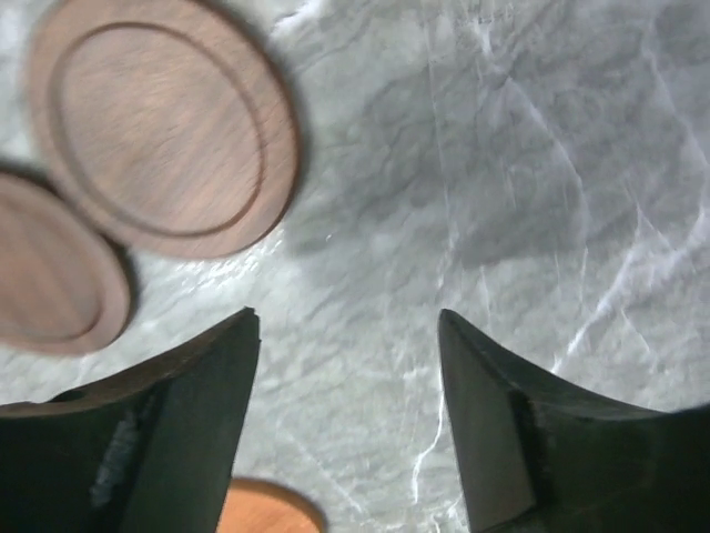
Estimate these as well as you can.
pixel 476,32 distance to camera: 125mm
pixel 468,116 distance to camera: 137mm
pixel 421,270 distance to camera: 168mm
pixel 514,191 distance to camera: 149mm
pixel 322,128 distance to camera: 142mm
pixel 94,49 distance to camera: 130mm
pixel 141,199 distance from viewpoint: 153mm
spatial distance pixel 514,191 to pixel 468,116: 31mm
